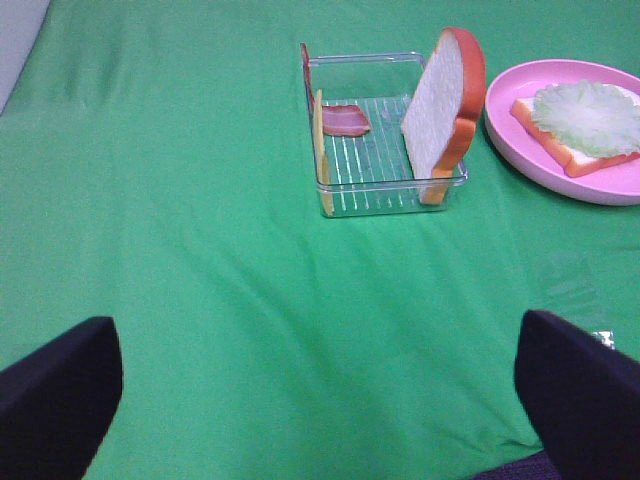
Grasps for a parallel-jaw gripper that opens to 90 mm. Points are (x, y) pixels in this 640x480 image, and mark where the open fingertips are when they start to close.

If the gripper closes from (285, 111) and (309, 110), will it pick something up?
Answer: No

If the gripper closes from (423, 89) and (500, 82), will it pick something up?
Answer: Yes

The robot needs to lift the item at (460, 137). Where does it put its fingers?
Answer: [[304, 120], [328, 119]]

